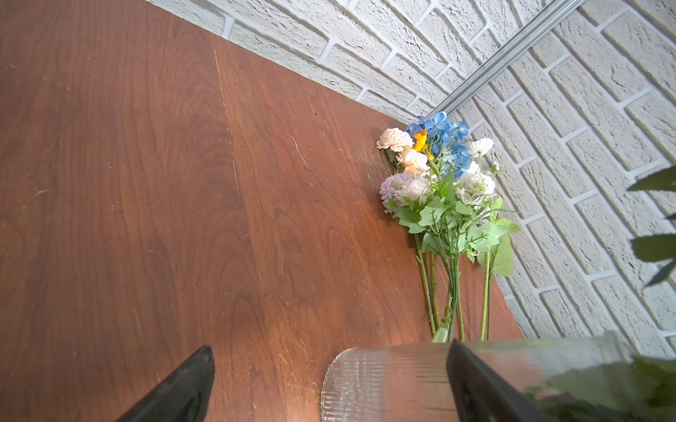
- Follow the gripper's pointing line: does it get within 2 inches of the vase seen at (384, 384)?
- no
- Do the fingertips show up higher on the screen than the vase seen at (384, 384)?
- Yes.
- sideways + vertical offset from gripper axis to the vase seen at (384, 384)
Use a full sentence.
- The sideways and vertical offset from the gripper's axis to the vase seen at (384, 384) is 1.6 inches to the right and 4.1 inches down.
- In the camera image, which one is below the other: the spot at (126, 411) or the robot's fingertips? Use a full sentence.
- In the camera image, the spot at (126, 411) is below the robot's fingertips.
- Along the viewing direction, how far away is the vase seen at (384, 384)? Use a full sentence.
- The estimated depth of the vase seen at (384, 384) from the camera is 7.3 inches.
